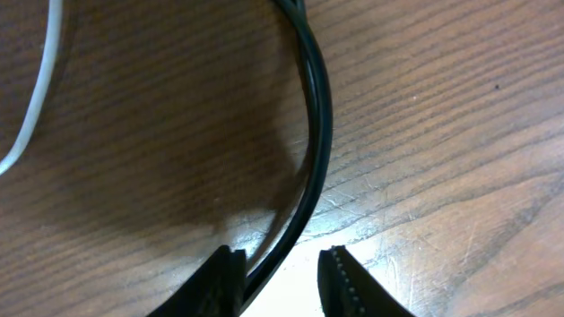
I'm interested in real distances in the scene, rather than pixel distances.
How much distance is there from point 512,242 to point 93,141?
18.1cm

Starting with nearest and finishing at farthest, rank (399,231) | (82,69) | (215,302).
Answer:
(215,302) → (82,69) → (399,231)

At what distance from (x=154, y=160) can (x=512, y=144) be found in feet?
0.479

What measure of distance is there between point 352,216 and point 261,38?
77mm

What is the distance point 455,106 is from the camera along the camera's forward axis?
117 mm

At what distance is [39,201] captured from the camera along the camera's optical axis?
101 millimetres

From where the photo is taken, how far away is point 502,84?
4.62 inches

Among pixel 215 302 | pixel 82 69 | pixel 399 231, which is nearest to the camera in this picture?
pixel 215 302

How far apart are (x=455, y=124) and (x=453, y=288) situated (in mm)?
77

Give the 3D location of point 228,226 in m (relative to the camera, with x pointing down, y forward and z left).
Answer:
(0.026, 0.113, 0.021)

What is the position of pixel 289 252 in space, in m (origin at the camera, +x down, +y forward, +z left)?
(0.039, 0.119, -0.003)

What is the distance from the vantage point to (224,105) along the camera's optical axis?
0.104m

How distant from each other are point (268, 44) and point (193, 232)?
75mm

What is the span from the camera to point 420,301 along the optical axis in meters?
0.133

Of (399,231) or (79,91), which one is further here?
(399,231)

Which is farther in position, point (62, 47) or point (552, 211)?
point (552, 211)

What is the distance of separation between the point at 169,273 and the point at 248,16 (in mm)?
100

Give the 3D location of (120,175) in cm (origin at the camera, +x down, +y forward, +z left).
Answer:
(0.6, 10.4, 5.8)

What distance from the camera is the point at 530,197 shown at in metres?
0.130

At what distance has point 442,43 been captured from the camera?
111 mm

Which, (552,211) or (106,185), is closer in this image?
(106,185)

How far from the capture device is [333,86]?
0.354ft

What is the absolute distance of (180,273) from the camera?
0.114 metres
